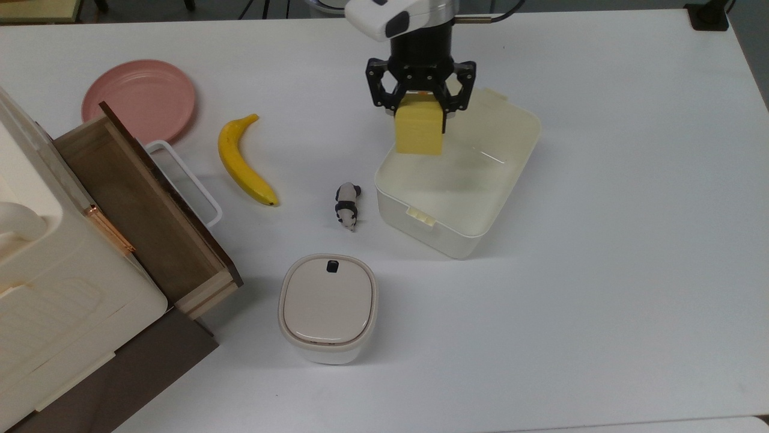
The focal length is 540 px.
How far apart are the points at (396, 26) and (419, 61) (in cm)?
7.0
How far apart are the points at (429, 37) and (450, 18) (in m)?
0.047
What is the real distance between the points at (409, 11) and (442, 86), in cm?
15.2
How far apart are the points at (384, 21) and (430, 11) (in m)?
0.057
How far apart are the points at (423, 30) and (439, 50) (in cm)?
3.3
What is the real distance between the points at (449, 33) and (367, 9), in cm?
10.9
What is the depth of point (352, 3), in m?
0.582
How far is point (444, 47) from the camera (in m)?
0.630
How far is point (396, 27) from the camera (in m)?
0.573
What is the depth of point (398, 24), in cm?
57.1
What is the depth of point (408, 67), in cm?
67.0
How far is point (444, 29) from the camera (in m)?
0.613
